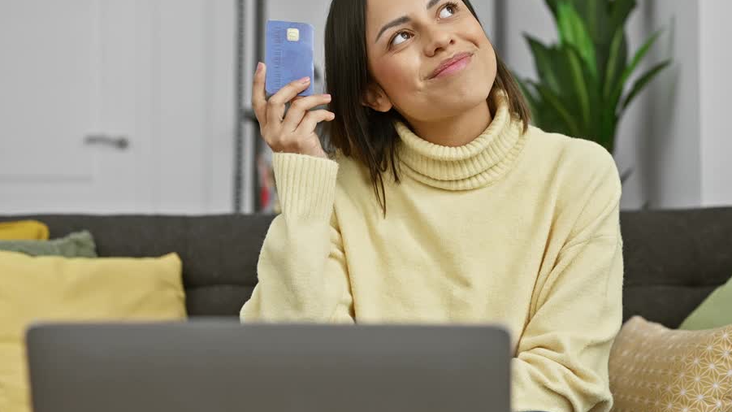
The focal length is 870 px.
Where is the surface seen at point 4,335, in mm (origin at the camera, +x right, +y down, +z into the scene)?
(-703, 251, 1729)

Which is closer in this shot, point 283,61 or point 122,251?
point 283,61

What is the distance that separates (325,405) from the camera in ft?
1.83

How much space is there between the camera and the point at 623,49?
8.97 feet

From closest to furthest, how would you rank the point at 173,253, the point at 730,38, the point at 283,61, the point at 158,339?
the point at 158,339 → the point at 283,61 → the point at 173,253 → the point at 730,38

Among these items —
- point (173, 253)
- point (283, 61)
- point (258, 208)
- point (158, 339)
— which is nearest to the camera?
point (158, 339)

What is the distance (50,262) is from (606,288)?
1.15 meters

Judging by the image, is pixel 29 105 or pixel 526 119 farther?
pixel 29 105

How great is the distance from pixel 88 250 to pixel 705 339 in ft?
4.21

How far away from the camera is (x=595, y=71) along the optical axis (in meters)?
2.73

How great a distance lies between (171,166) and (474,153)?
273 cm

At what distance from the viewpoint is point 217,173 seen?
151 inches

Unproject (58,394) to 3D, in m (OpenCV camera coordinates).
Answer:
(-0.20, 0.12, 0.58)

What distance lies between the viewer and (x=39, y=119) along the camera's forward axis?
380cm

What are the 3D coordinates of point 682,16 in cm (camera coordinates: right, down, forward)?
(96, -57, 260)

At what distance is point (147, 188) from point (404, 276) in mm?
2709

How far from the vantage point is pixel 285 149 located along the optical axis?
1265 mm

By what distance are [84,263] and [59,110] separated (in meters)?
2.16

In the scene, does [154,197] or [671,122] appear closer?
[671,122]

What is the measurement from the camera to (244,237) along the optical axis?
1.97 m

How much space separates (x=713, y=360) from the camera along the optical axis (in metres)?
1.40

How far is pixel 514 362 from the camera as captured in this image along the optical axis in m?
1.13

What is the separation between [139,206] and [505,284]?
2805mm
